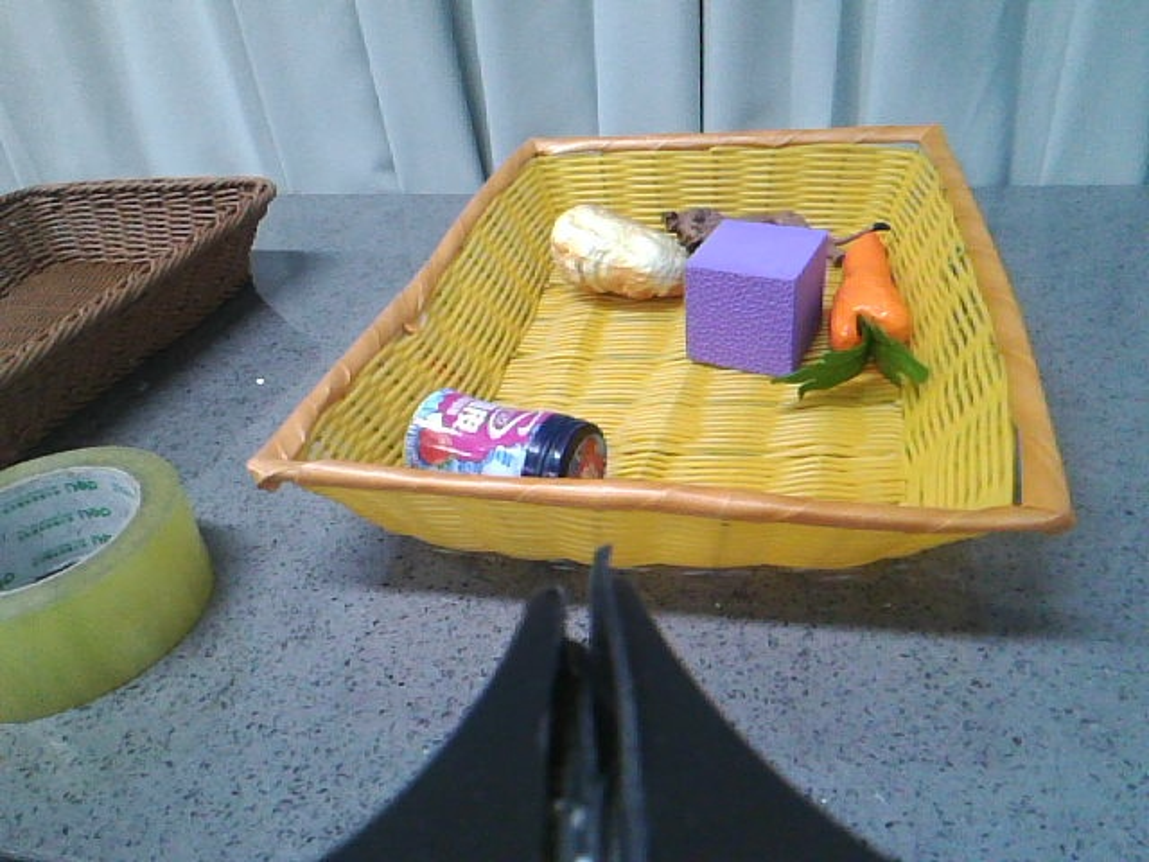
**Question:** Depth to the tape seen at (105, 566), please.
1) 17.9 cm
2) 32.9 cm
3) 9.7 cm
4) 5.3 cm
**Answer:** 2) 32.9 cm

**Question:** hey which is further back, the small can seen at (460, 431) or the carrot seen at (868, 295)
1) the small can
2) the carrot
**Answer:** 2) the carrot

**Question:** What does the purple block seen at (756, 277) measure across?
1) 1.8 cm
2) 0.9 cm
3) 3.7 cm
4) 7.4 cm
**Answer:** 4) 7.4 cm

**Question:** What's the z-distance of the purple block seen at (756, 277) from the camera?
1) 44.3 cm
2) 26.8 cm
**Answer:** 1) 44.3 cm

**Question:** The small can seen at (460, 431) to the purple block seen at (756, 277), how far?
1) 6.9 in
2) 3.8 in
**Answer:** 1) 6.9 in

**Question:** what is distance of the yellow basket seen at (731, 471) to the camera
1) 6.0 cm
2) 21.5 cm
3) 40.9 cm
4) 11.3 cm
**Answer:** 3) 40.9 cm

